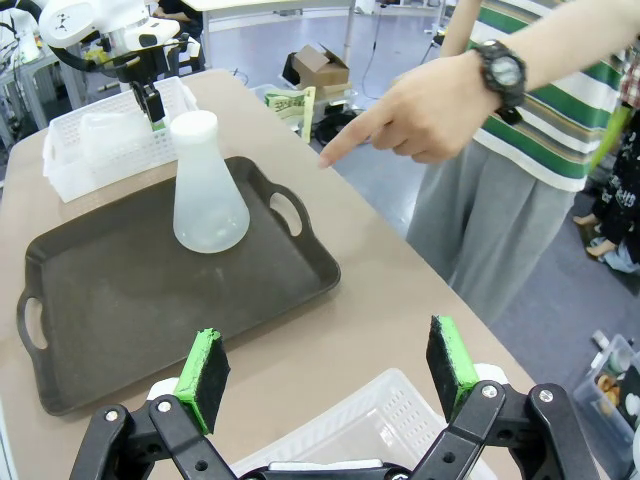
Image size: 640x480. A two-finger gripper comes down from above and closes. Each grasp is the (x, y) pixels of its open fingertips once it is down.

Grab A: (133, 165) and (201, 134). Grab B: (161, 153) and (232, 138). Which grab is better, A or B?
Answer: B

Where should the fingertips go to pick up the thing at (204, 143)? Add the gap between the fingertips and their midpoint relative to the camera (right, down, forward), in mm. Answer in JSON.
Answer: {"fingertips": [[168, 159], [228, 138]], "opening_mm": 72, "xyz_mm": [-133, -109, 369]}

